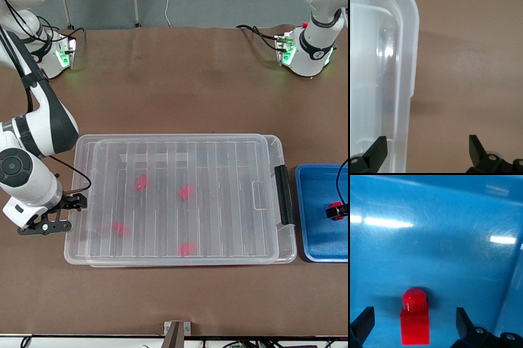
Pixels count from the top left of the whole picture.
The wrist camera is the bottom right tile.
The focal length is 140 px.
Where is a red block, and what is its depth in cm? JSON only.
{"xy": [414, 321], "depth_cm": 14.5}
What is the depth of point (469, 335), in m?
0.099
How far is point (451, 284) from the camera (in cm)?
17.3
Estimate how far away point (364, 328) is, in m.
0.128
